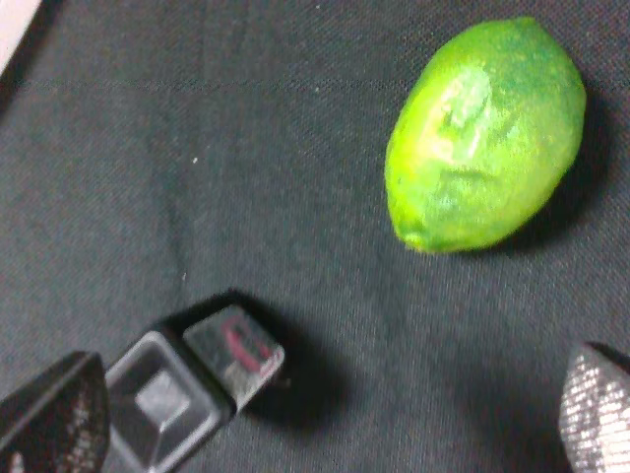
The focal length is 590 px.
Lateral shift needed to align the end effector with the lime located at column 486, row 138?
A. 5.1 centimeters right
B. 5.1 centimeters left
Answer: A
